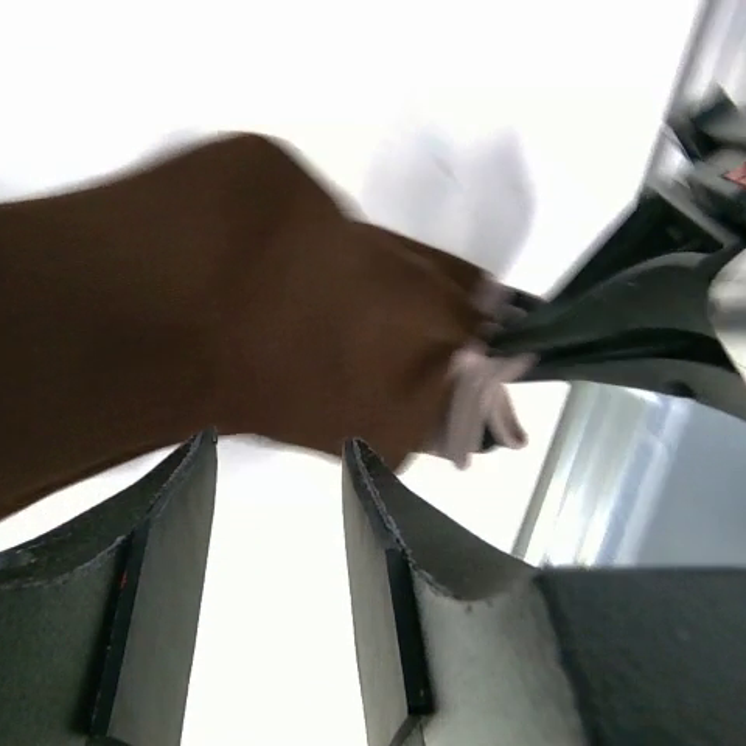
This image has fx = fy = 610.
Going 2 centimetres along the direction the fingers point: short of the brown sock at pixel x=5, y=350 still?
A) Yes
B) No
A) Yes
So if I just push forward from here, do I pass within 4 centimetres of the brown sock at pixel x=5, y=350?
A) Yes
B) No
B) No
